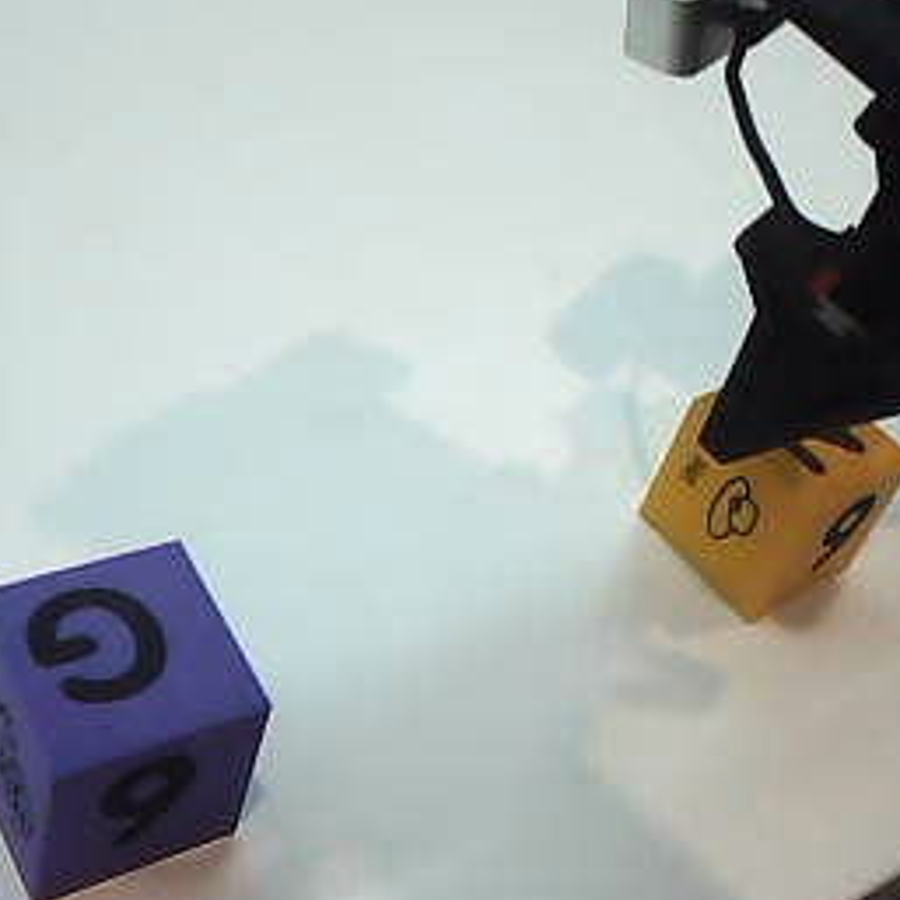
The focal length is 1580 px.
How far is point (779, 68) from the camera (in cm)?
74.2
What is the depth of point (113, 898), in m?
0.359
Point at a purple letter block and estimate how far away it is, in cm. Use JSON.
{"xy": [110, 705], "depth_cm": 33.4}
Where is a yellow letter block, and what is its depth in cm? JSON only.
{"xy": [772, 523], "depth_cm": 45.6}
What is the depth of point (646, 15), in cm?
42.4
